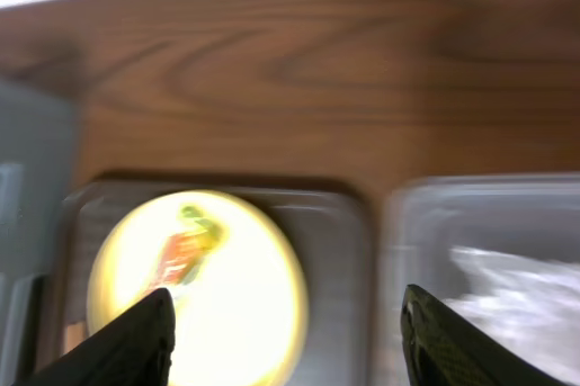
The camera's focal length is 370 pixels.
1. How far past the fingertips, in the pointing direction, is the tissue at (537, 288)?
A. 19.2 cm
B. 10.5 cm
B.
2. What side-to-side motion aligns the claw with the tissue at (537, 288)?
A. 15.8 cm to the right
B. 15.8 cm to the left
A.
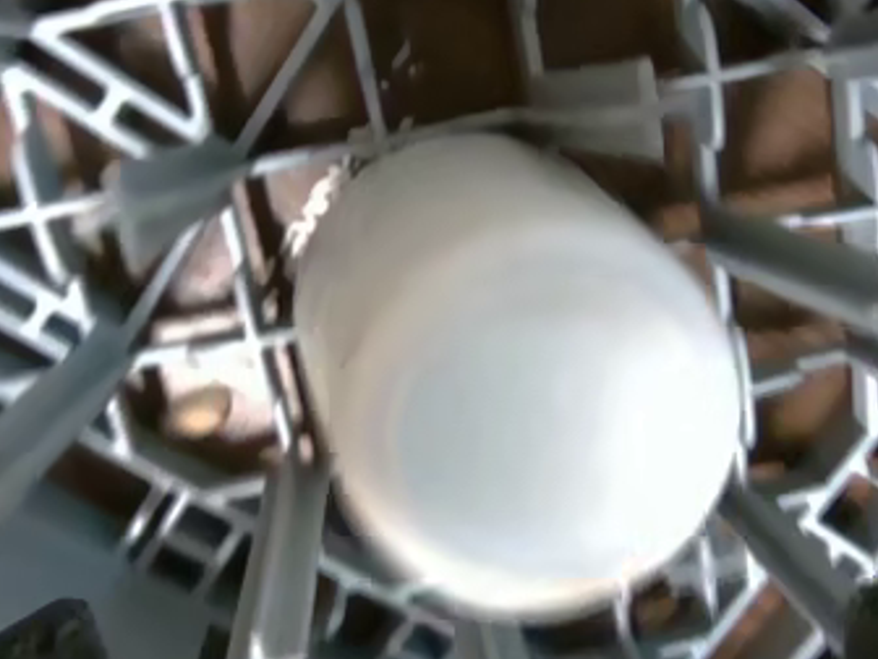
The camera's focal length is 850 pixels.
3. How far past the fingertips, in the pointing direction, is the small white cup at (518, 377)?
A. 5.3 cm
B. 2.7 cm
B.
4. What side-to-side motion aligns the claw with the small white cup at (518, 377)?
0.8 cm to the right
